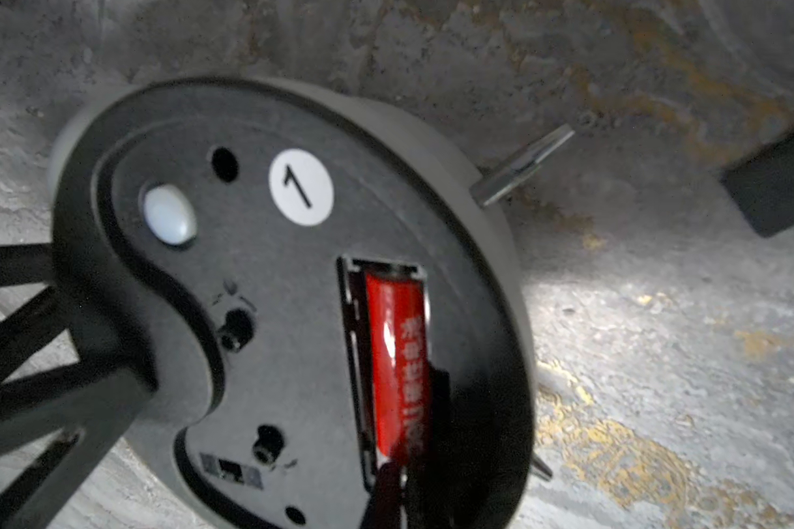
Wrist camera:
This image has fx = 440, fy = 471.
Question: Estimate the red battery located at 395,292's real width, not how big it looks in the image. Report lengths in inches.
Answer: Roughly 0.4 inches

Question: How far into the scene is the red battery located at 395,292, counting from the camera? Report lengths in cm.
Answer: Roughly 7.9 centimeters

